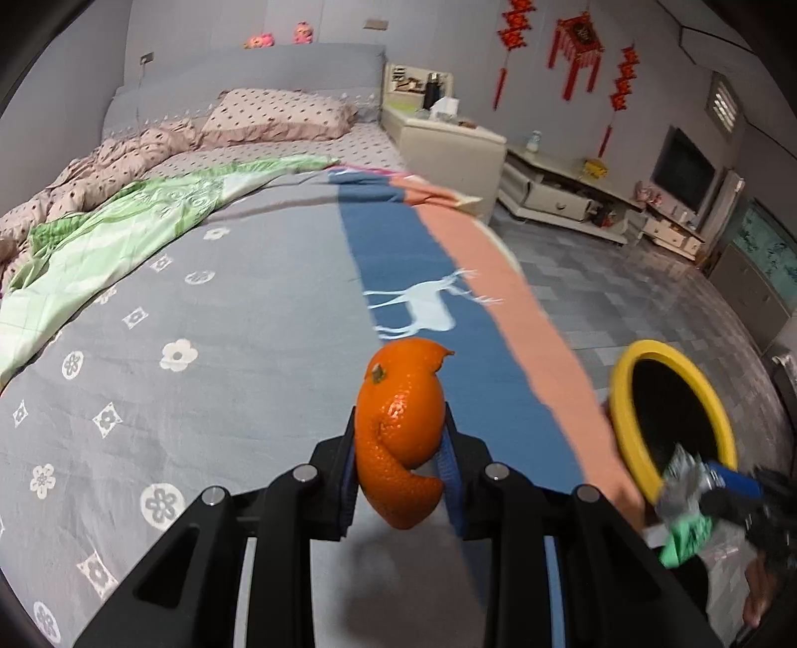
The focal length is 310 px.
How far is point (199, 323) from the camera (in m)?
0.30
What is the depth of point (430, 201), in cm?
55.0
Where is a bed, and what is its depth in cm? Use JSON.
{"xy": [224, 309], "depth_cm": 32.1}
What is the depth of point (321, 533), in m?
0.07
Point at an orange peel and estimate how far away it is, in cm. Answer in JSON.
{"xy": [399, 429], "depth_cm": 8.6}
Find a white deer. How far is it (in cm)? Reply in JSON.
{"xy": [424, 309], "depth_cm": 33.9}
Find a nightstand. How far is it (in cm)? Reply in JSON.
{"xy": [449, 145], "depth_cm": 102.3}
